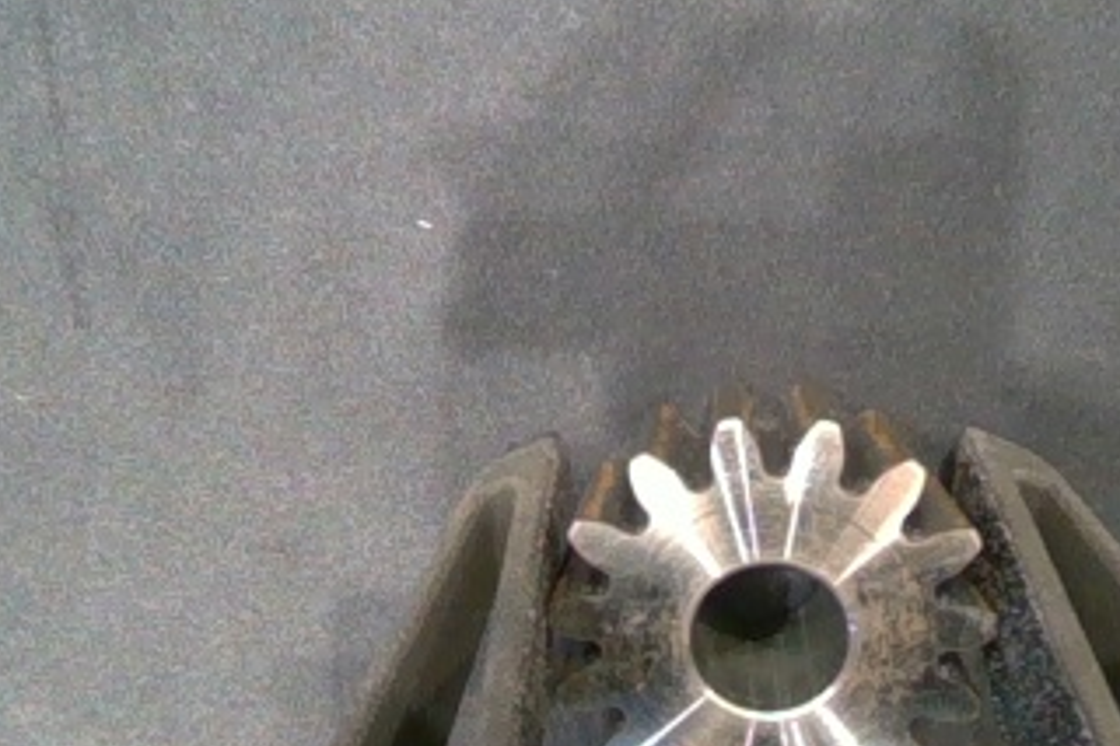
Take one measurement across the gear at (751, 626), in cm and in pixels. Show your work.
Actual span ~ 3.7 cm
Edge pixels: (584, 623), (983, 632)
Span in pixels = sqrt((983 - 584)**2 + (632 - 623)**2) = 399 px
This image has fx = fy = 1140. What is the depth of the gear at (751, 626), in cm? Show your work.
Depth = focal length * actual span / span in pixels = 1140 * 3.7 / 399 = 10.6 cm
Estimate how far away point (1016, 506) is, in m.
0.104
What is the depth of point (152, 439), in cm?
13.2
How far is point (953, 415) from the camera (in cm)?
12.4
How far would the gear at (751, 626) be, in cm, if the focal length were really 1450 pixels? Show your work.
Depth = focal length * actual span / span in pixels = 1450 * 3.7 / 399 = 13.4 cm
